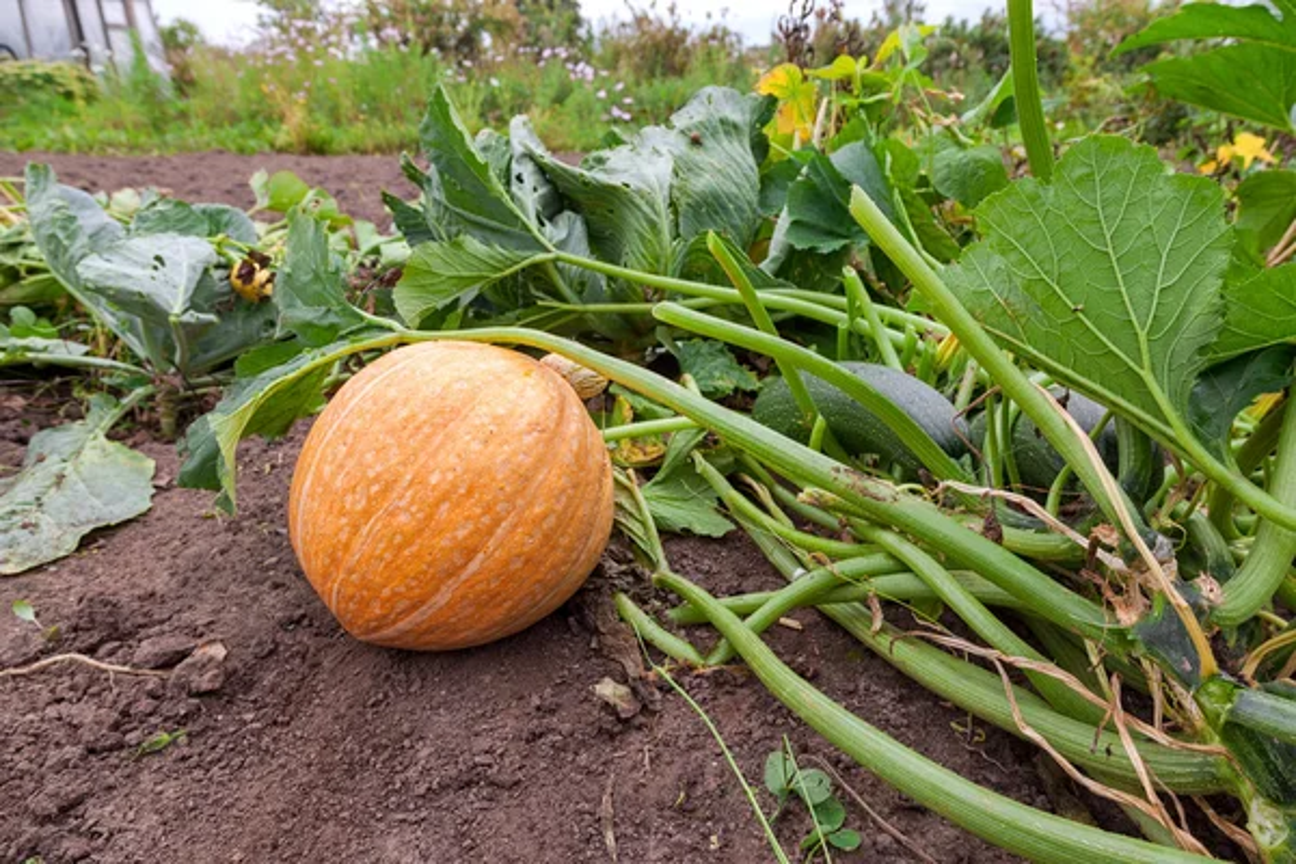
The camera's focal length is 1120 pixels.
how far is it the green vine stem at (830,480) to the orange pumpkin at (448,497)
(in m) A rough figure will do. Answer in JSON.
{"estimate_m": 0.26}
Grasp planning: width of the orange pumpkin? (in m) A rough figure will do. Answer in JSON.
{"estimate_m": 0.22}
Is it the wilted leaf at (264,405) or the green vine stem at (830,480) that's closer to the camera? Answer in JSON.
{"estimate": "green vine stem"}
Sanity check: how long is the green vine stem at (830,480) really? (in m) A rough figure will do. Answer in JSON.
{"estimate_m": 0.51}
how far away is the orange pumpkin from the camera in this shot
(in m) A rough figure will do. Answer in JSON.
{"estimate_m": 0.77}
